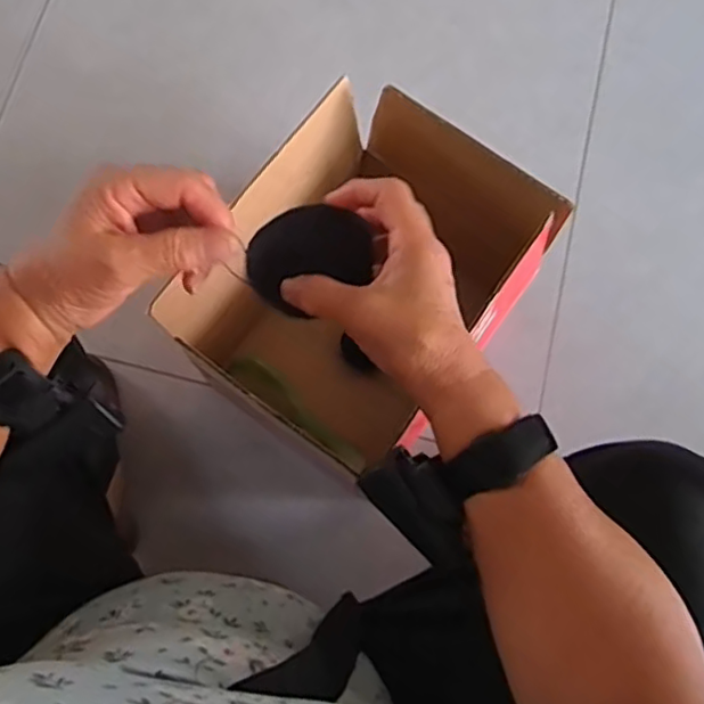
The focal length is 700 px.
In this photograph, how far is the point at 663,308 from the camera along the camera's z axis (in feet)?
2.868

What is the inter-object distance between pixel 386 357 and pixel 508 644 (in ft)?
0.558

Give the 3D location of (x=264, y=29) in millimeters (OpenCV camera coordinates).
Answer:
(-126, -468, 1012)

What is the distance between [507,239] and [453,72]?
1.452 feet

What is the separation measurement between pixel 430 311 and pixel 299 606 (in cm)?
21.1

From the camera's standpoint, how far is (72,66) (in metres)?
0.956

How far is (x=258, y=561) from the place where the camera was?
80.3 centimetres

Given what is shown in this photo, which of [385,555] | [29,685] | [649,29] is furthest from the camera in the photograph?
[649,29]

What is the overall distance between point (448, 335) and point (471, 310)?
0.969 feet

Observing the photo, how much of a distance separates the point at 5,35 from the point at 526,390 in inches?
36.16

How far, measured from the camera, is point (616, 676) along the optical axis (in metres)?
0.343

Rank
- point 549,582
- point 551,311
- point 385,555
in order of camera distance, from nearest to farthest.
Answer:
point 549,582, point 385,555, point 551,311

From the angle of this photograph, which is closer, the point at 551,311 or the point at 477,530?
the point at 477,530

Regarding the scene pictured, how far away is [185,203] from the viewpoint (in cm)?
36.3

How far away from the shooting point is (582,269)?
91.5 centimetres

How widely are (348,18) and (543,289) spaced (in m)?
0.490

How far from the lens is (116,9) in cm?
98.5

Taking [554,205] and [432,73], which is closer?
[554,205]

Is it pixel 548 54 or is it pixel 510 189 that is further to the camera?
pixel 548 54

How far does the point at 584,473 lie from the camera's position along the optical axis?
0.467 meters

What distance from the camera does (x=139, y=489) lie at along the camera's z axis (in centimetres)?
88.8

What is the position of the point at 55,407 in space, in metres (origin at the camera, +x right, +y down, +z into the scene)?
(-0.174, 0.032, 0.408)

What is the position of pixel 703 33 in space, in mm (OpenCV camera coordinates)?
(532, -482, 1076)
